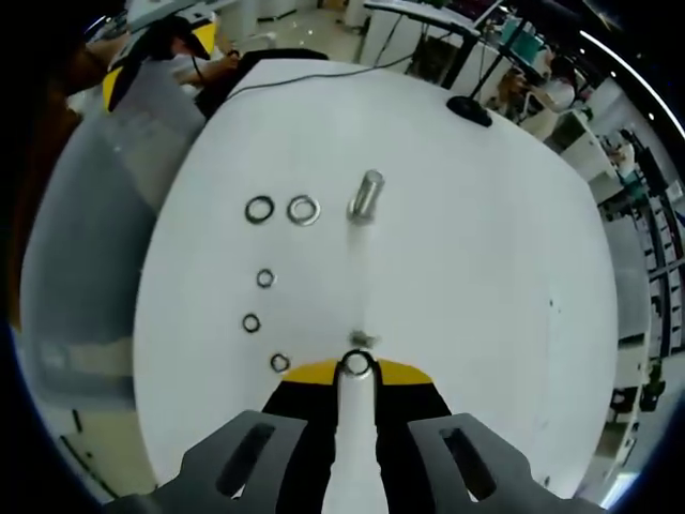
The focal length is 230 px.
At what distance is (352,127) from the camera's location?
284 millimetres

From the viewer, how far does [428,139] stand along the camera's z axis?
30.3 centimetres

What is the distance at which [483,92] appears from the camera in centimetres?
134.0

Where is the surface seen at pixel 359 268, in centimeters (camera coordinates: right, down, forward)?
(0.9, 0.7, 22.6)

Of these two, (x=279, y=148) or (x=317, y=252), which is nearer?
(x=317, y=252)

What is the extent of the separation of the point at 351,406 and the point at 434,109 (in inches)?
18.78

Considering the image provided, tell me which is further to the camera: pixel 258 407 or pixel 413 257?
pixel 413 257

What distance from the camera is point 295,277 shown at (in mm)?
213

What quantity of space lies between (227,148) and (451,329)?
357 mm

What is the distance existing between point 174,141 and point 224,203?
0.562 ft

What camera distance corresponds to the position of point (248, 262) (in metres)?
0.210

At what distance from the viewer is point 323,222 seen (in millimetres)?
234

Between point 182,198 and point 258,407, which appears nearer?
point 258,407

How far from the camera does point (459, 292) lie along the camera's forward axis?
0.236 meters

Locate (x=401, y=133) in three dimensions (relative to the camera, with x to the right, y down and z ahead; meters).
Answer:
(0.078, -0.193, 0.297)

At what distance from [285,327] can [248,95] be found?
37.5 centimetres

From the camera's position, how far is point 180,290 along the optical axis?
0.189 m
